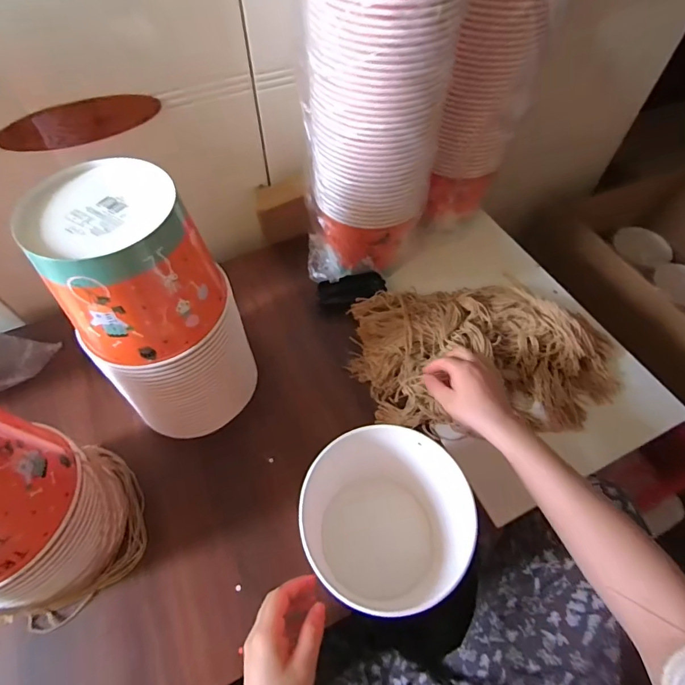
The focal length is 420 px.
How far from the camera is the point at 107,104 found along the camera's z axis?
0.56m

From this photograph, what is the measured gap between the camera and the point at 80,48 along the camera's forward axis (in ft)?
2.50

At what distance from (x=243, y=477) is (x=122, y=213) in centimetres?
34.5

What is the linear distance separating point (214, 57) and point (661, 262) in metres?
1.38

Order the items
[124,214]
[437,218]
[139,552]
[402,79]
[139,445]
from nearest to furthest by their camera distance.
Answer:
1. [124,214]
2. [402,79]
3. [139,552]
4. [139,445]
5. [437,218]

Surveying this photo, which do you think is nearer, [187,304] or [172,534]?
[187,304]

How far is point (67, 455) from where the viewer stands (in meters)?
0.43

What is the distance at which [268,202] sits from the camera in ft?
2.37

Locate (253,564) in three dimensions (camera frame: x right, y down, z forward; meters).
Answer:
(-0.104, 0.257, 0.490)

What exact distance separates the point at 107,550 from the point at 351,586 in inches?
10.93

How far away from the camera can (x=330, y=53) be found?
45.2cm

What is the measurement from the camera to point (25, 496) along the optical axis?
0.36 metres

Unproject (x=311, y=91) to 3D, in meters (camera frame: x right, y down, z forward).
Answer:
(-0.038, -0.305, 0.512)

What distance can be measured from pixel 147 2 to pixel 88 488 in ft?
2.85

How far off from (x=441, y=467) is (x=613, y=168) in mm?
1219

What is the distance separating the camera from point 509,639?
51.8cm

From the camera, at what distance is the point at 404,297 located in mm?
670

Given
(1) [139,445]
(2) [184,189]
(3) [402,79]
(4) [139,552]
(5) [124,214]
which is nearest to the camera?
(5) [124,214]

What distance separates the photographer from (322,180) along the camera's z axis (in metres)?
0.60

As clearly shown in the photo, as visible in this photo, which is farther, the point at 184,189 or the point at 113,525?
the point at 184,189

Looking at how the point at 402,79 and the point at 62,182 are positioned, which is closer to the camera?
the point at 62,182

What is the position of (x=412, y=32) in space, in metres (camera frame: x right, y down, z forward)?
(0.068, -0.299, 0.408)

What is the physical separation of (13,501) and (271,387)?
0.32 m
